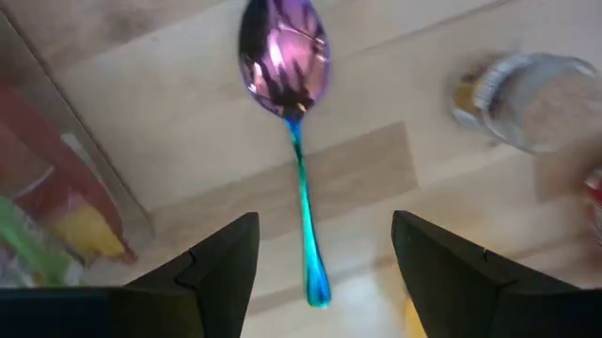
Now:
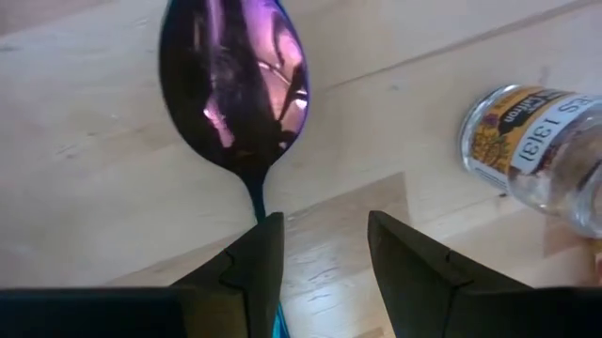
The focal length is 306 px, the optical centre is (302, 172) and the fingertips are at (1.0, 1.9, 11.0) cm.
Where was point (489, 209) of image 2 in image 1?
[479, 156]
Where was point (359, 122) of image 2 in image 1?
[369, 82]
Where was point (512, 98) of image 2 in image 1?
[483, 61]
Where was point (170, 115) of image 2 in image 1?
[242, 76]
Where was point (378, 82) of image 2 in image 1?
[380, 53]
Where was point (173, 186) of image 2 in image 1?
[241, 128]
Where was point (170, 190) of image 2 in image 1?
[239, 130]
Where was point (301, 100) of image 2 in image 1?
[322, 55]
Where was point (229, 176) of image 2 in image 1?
[277, 122]
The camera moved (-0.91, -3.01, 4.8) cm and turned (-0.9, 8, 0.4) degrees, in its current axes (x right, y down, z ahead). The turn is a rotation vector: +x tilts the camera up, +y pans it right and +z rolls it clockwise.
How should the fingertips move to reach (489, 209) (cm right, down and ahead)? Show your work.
In image 1: (479, 156)
Lens distortion: small
Without the rotation = (479, 156) rotated by (0.9, -8, -0.4) degrees = (426, 151)
Parallax in x = 426 - 489 = -63 px
Pixels from centre = 426 - 302 = 124 px
Depth = (focal length * move right - pixels from centre * move ahead) / parallax = (306 * (-0.91) - 124 * 4.8) / (-63) = (-278.46 - 595.2) / (-63) = -873.66 / (-63) = 13.9 cm
Right of the camera = (x - centre x) * depth / focal length = (489 - 302) * 13.9 / 306 = 8.5 cm
Down from the camera = (y - centre y) * depth / focal length = (209 - 172) * 13.9 / 306 = 1.7 cm
Offset = (right, down, depth) - fingertips = (8.5, 1.7, 13.9) - (1.0, 1.9, 11.0) = (7.5, -0.2, 2.9) cm
Is that point where the fingertips would close? no
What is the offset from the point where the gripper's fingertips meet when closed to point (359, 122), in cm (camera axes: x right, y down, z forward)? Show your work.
In image 1: (369, 82)
Lens distortion: small
Without the rotation = (369, 82) rotated by (0.9, -8, -0.4) degrees = (325, 78)
Parallax in y = 78 - 122 = -44 px
Pixels from centre = 78 - 172 = -94 px
Depth = (focal length * move down - pixels from centre * move ahead) / parallax = (306 * (-3.01) - (-94) * 4.8) / (-44) = (-921.06 - (-451.2)) / (-44) = -469.86 / (-44) = 10.7 cm
Right of the camera = (x - centre x) * depth / focal length = (359 - 302) * 10.7 / 306 = 2.0 cm
Down from the camera = (y - centre y) * depth / focal length = (122 - 172) * 10.7 / 306 = -1.7 cm
Offset = (right, down, depth) - fingertips = (2.0, -1.7, 10.7) - (1.0, 1.9, 11.0) = (1.0, -3.6, -0.3) cm
Is that point where the fingertips would close? no
